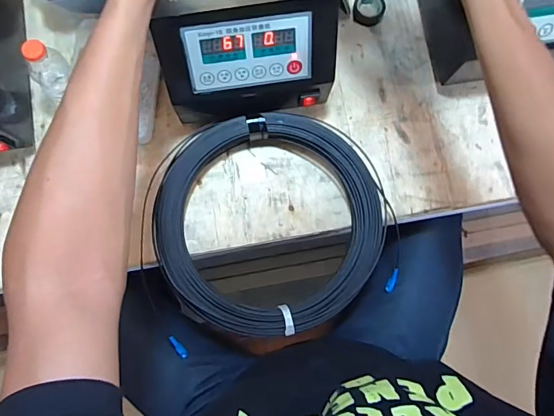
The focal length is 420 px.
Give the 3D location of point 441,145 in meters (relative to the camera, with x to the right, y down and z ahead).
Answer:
(0.254, -0.098, 0.661)

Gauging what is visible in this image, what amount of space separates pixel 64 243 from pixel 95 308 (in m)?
0.05

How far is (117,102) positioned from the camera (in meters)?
0.32

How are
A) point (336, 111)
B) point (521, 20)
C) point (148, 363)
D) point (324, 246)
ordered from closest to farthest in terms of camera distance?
point (521, 20) < point (148, 363) < point (336, 111) < point (324, 246)

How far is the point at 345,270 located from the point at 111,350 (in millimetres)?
381

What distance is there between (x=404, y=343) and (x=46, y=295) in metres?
0.53

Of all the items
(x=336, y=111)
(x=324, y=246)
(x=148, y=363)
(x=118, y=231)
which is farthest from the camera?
(x=324, y=246)

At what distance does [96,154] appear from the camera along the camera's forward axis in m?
0.30

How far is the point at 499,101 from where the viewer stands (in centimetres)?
37.5

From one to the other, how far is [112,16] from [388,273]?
1.705 feet

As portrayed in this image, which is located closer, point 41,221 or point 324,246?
point 41,221

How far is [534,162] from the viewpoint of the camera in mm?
371

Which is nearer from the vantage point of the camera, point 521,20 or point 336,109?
point 521,20

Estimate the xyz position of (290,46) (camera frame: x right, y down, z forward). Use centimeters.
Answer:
(1.6, -19.8, 51.2)

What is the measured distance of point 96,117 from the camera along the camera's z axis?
0.996ft

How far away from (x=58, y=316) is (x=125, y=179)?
0.11 m

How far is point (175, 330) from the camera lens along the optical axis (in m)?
0.62

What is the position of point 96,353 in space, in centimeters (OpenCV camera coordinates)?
(-11.2, 9.0, 26.0)

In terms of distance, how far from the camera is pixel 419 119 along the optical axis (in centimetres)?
66.2

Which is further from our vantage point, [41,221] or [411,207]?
[411,207]

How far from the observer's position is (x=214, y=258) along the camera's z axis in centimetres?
120.3

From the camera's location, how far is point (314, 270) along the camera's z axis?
1.27 m

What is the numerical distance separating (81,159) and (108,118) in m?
0.04
